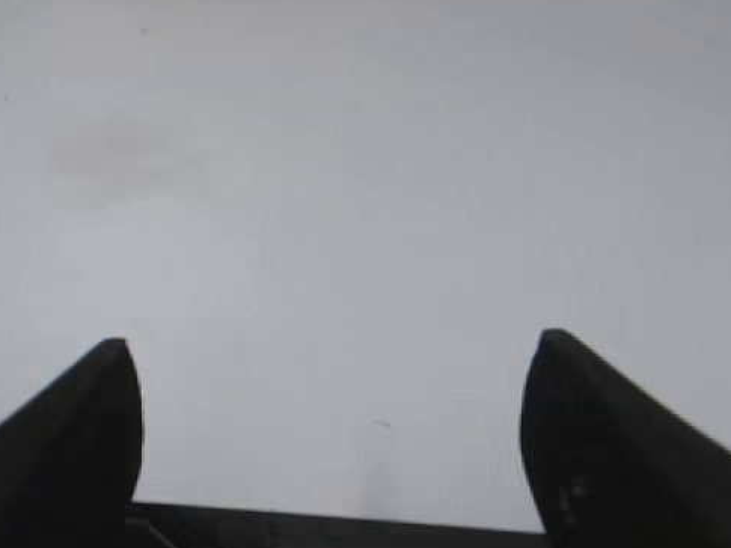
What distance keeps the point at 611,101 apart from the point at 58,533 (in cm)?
31.0

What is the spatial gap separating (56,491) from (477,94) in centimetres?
28.8

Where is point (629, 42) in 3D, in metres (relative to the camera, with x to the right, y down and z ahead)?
(0.122, -0.107, 0.344)

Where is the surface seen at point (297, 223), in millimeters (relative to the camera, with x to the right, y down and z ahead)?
(-30, -22, 325)

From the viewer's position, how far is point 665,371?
307 millimetres

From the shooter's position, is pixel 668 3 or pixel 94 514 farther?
pixel 668 3

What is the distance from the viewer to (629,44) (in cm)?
34.4

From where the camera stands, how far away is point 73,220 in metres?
0.327

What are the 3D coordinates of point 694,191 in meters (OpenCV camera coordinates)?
(0.143, -0.036, 0.327)

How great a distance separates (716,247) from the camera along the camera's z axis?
32.0 cm

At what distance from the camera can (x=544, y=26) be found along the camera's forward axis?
346 millimetres

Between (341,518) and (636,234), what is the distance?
0.171m

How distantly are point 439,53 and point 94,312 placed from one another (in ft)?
0.638

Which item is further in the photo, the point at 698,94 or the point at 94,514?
the point at 698,94

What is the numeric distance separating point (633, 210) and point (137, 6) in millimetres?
249

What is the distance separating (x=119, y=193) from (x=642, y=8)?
0.257 metres

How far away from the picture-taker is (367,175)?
1.082ft

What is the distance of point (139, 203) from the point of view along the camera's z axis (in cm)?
32.8

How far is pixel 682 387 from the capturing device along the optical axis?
30.5 cm

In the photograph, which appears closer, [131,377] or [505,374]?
[131,377]

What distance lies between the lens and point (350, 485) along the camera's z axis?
0.297 metres
